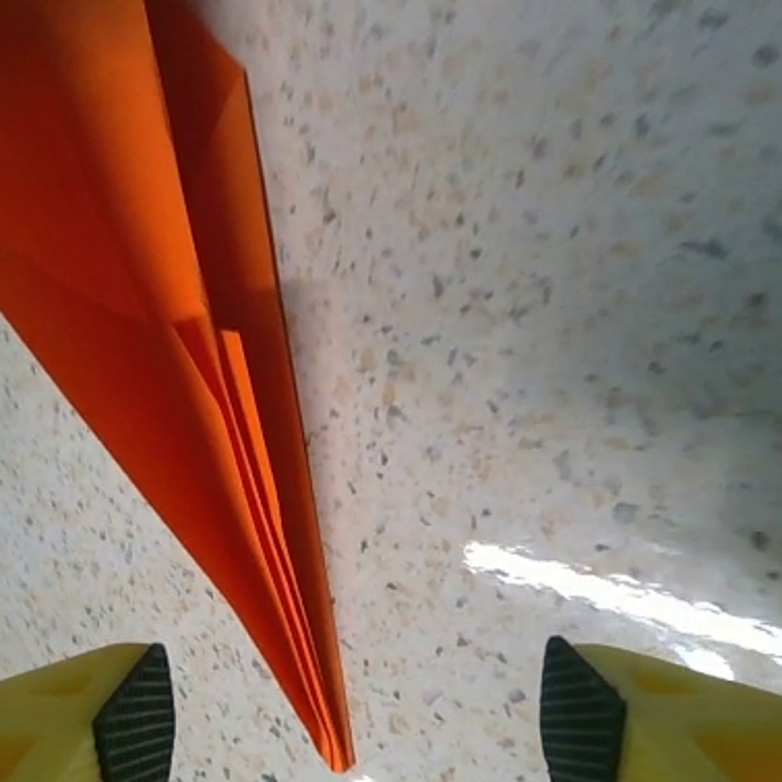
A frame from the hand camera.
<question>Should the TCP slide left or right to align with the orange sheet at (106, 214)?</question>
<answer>left</answer>
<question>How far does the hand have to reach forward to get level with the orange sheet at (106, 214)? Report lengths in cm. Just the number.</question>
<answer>10.0</answer>
